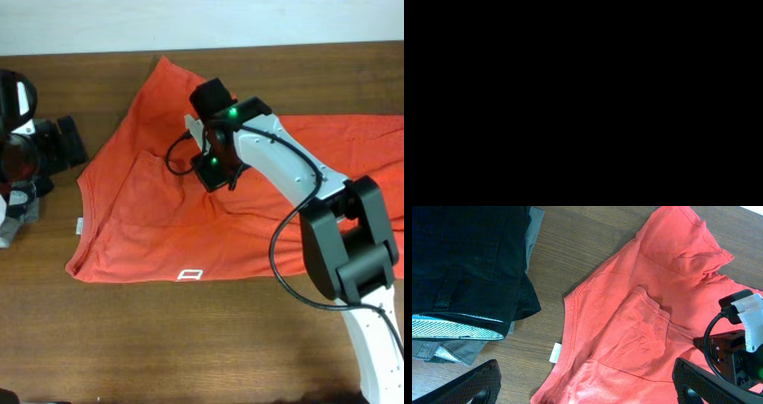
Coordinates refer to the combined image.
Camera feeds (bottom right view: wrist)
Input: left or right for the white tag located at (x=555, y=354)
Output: For the white tag located at (x=555, y=354), it's left.
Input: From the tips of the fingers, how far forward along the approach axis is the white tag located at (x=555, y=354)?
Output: Looks like 171 millimeters.
